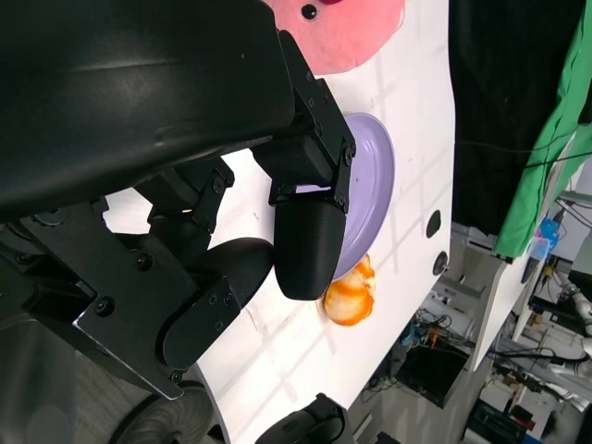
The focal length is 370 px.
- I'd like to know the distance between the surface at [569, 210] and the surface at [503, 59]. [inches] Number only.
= 42.0
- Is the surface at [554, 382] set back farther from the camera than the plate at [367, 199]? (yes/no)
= Yes
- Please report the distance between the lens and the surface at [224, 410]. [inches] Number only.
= 15.9
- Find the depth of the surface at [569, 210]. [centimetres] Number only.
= 152.1
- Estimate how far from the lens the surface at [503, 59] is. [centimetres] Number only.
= 76.6
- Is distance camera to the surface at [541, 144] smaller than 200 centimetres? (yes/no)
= Yes
